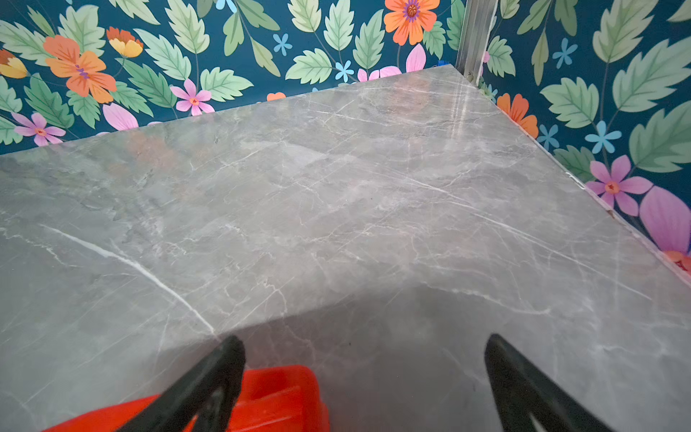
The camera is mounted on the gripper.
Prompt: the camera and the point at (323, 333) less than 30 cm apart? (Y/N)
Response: Y

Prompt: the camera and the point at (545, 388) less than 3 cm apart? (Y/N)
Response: N

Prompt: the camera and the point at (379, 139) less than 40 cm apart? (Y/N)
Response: Y

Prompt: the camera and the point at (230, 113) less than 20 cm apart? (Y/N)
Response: N

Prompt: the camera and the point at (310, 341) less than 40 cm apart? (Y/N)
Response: Y

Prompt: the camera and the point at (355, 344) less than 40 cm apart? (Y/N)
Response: Y

